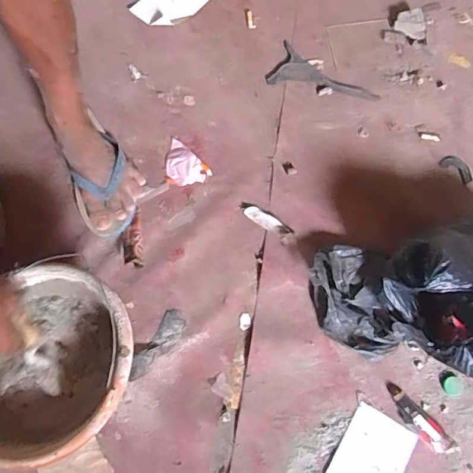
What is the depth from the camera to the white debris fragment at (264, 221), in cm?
83.8
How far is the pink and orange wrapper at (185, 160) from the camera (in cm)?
86.6
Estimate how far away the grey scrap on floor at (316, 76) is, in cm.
91.2
